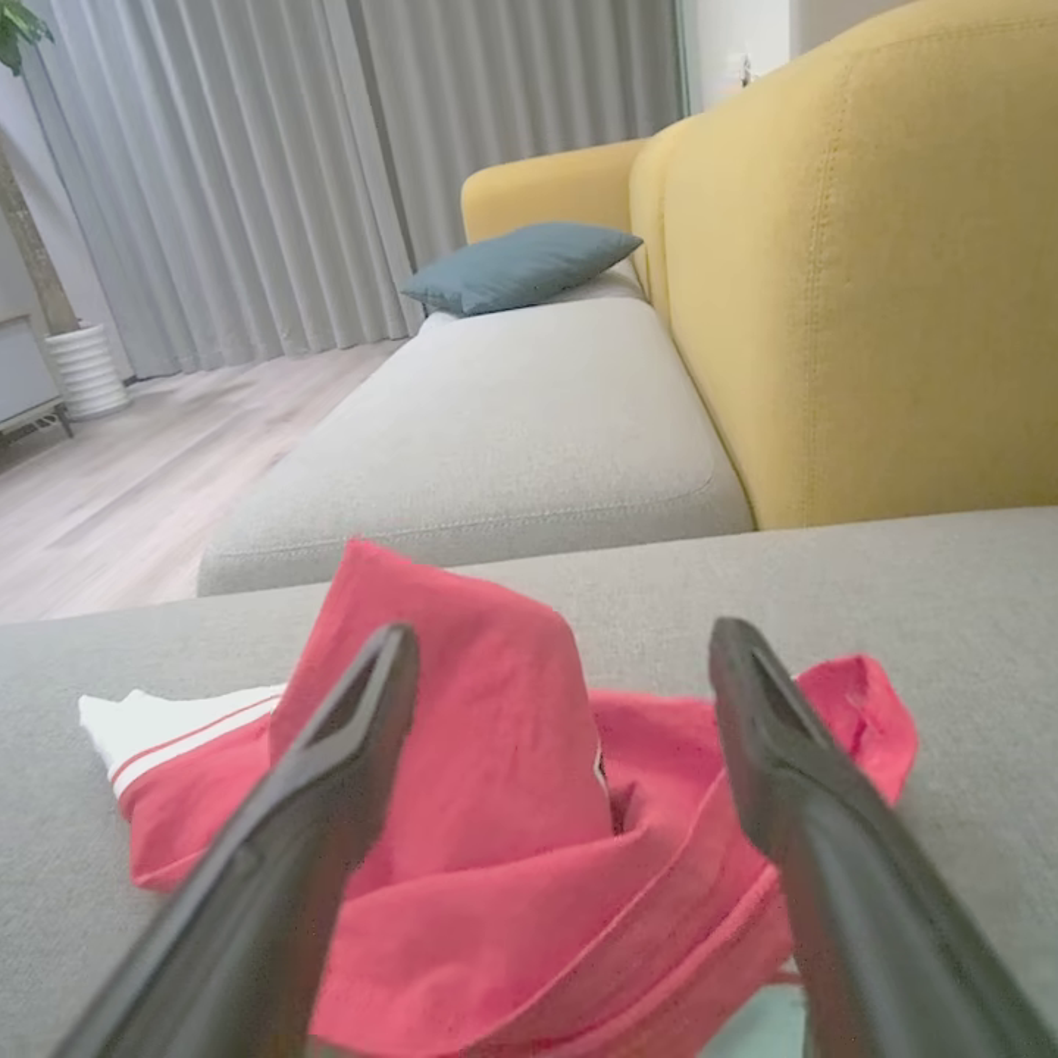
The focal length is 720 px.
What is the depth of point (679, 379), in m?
0.973
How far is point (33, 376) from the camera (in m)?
2.758
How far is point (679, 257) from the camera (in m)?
1.259
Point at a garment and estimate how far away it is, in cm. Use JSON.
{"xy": [562, 920], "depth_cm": 17.6}
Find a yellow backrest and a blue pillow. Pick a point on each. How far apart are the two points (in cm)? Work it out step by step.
Yellow backrest: at (927, 225), depth ≈ 48.1 cm
Blue pillow: at (503, 274), depth ≈ 165.3 cm
Difference across the image ≈ 60.0 cm
Depth difference = 165.3 - 48.1 = 117.2 cm
Distance = √(difference across the image² + depth difference²) = √(60.0² + 117.2²) = 131.7 cm
